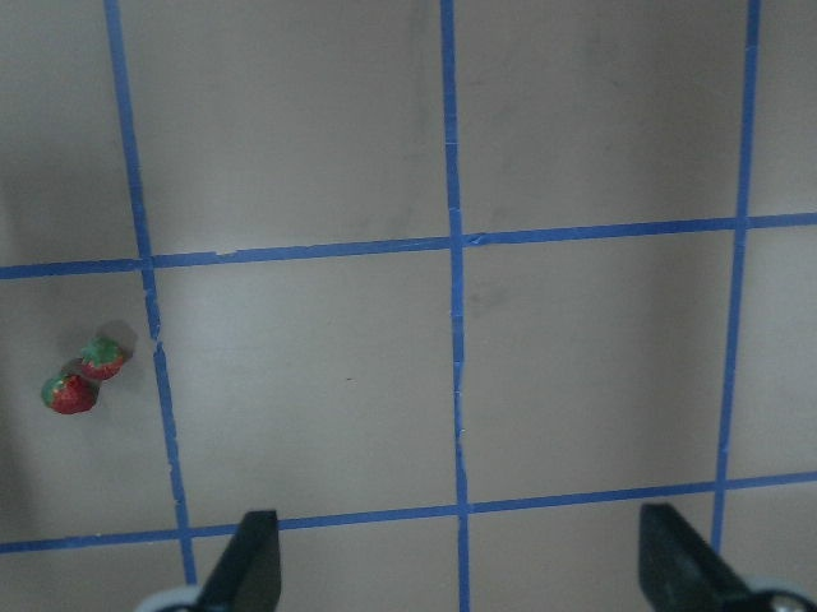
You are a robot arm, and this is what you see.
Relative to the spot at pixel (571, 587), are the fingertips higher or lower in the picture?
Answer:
higher
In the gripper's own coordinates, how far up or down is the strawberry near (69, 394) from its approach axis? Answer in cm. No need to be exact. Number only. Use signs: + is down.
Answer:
4
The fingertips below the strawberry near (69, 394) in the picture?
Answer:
yes
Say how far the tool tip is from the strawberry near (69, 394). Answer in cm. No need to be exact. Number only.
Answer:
40
